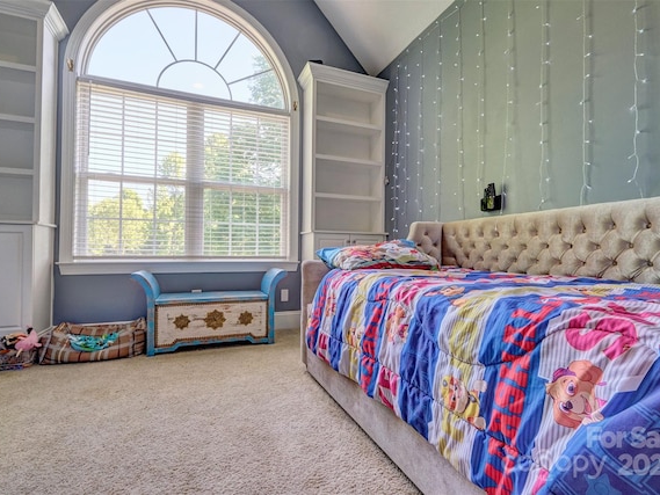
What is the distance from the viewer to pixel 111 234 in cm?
277

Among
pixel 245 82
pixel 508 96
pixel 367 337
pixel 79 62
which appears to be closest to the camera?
pixel 367 337

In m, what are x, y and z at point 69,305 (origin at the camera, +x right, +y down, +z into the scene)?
(-2.04, 0.45, 2.62)

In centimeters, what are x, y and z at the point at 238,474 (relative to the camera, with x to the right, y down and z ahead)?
(-30, 74, 109)

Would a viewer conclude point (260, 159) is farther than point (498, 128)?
Yes

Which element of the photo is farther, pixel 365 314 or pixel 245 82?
pixel 245 82

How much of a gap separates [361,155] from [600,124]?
225 cm

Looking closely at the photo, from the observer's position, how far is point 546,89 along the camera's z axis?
181 cm

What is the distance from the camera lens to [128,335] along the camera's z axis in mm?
2419

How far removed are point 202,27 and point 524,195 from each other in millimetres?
3107

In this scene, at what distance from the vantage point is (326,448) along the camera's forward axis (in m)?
1.23

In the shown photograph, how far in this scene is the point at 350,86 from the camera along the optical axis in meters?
3.30

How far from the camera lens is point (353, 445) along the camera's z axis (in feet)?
4.07

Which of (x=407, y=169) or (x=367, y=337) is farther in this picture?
(x=407, y=169)

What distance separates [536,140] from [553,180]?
0.26m

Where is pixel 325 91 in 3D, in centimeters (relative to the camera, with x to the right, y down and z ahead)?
(-4, -157, 332)

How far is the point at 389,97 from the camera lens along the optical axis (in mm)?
3389

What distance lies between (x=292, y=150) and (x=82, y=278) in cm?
211

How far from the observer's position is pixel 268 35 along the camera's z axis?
10.5ft

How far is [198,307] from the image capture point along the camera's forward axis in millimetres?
2550

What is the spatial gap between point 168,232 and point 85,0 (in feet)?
6.36

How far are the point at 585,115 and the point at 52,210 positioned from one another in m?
3.53

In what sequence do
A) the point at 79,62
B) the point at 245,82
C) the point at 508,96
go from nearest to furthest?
the point at 508,96, the point at 79,62, the point at 245,82
